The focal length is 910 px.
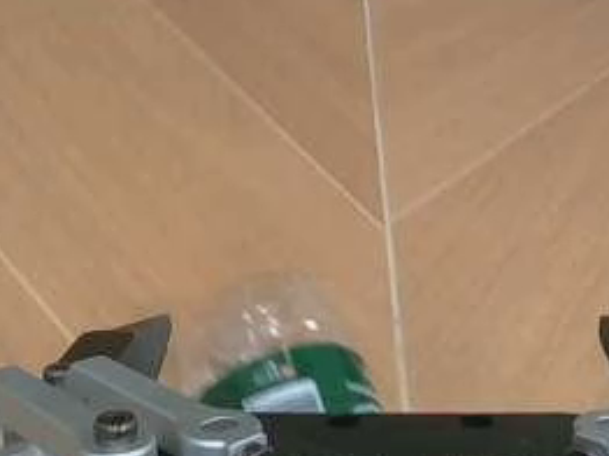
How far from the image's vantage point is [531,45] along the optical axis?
53.2cm

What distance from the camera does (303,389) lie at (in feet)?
0.856

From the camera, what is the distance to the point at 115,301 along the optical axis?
335 millimetres

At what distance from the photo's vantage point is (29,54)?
1.294ft

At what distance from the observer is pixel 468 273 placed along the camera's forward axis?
15.57 inches

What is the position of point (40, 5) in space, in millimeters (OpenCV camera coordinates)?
(-122, -103, 416)

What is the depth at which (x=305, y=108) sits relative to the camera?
1.415ft

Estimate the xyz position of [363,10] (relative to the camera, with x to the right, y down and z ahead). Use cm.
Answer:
(3.3, -12.2, 49.8)

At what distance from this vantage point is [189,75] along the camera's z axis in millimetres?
420

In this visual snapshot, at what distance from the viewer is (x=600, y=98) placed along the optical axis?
1.710 ft

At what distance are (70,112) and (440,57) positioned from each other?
0.212 meters

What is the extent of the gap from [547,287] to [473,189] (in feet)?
0.195

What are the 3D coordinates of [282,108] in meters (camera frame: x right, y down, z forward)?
(-0.010, -0.057, 0.427)

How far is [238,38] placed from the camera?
44.9 centimetres
